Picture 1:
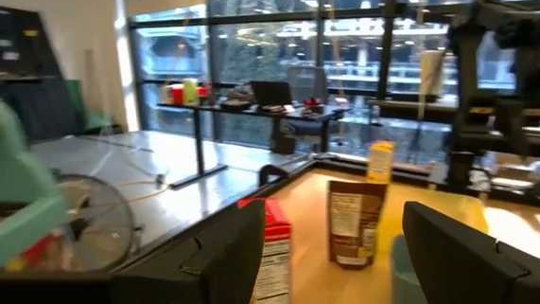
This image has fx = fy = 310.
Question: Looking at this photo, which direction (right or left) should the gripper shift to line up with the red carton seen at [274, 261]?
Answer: left

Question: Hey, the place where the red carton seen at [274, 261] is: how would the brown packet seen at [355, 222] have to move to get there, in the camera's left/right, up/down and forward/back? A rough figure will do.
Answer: 4 inches to the left, 0 inches down and 5 inches back

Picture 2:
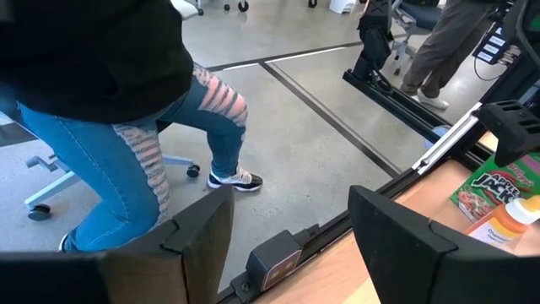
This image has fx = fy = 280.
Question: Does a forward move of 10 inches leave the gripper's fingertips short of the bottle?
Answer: no

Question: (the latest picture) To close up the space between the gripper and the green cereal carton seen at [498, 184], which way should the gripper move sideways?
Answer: right

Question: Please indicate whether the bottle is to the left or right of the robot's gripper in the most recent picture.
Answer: right

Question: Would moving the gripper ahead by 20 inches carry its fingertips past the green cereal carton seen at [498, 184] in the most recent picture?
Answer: yes

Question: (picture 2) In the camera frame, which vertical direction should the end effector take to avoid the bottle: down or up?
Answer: up

